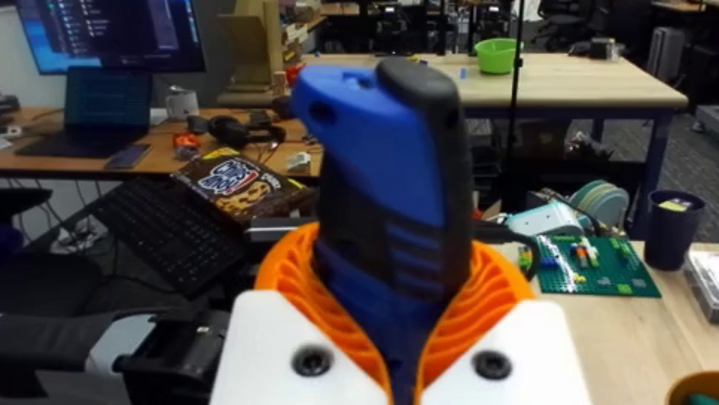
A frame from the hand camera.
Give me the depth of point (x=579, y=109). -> about 7.1 ft
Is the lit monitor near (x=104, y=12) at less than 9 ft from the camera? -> yes
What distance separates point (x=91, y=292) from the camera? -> about 5.6 ft
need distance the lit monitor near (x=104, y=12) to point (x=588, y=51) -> about 7.7 ft
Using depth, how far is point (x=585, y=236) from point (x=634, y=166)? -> about 4.8 ft
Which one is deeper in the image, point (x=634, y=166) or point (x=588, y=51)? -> point (x=588, y=51)
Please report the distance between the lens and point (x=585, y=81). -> about 7.9 ft
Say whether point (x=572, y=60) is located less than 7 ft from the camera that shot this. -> no
